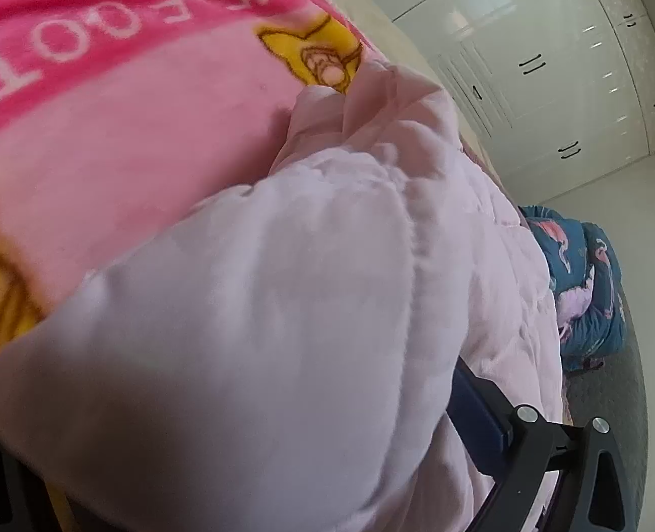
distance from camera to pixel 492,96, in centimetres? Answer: Roughly 185.6 cm.
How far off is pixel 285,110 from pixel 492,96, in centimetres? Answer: Roughly 240.7 cm.
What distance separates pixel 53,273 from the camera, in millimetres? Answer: Roughly 73 mm.
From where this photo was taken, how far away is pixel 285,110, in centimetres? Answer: Roughly 19.4 cm.
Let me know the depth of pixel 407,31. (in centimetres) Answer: Roughly 169.7 cm.
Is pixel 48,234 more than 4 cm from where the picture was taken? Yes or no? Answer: Yes.
